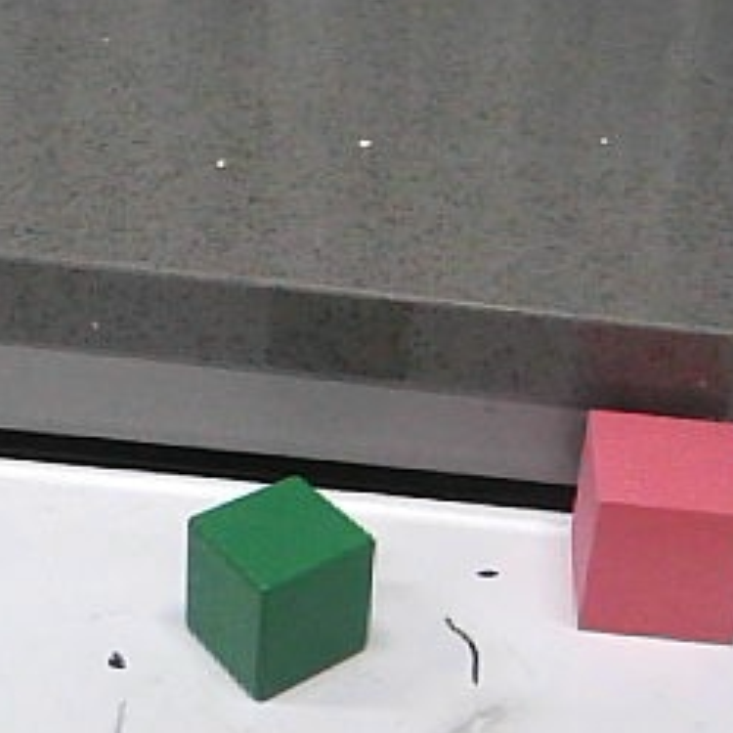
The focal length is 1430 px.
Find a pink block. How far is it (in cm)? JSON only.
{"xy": [667, 505], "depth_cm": 51.6}
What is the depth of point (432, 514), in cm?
59.5
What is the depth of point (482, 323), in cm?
56.9
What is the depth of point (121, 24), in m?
0.818
